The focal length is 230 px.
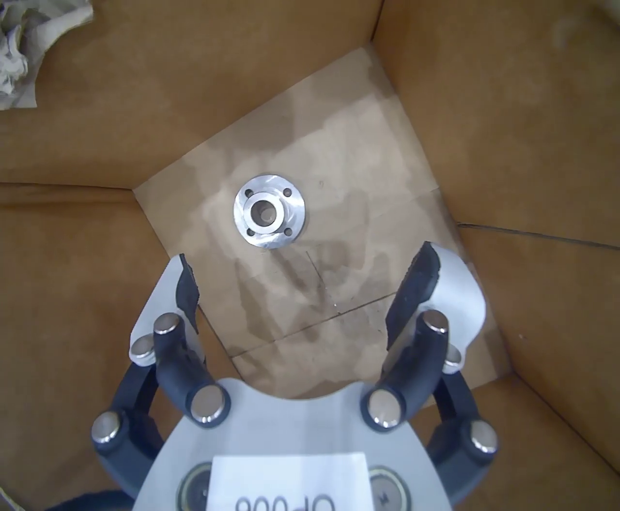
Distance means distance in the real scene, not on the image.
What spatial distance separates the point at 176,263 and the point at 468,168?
0.166 metres

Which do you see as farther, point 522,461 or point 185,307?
point 522,461

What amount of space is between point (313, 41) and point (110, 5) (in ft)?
0.340

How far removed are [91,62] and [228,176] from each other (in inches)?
4.33

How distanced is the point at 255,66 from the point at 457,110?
0.112 meters

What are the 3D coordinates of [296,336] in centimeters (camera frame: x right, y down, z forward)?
(-0.7, 8.0, 20.2)

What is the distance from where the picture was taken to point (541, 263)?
11.1cm

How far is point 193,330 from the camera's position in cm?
8.4

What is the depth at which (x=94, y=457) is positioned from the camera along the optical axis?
9.4 cm

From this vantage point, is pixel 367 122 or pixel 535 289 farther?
pixel 367 122

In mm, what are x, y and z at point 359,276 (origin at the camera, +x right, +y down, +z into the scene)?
(44, 25, 187)

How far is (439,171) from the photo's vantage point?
160 mm

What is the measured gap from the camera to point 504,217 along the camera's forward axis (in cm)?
12.3

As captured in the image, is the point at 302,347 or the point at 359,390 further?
the point at 302,347

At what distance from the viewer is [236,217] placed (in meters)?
0.185

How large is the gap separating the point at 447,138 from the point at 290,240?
0.410ft

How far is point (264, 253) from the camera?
19.2 cm

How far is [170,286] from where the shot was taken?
0.316 feet

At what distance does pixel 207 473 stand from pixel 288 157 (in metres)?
0.175

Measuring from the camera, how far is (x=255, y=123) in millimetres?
175

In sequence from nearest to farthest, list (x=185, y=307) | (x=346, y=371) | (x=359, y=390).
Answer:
1. (x=359, y=390)
2. (x=185, y=307)
3. (x=346, y=371)

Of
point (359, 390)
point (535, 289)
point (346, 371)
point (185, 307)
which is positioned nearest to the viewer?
point (359, 390)

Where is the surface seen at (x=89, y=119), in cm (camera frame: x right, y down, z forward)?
(-9.9, -5.8, 10.1)
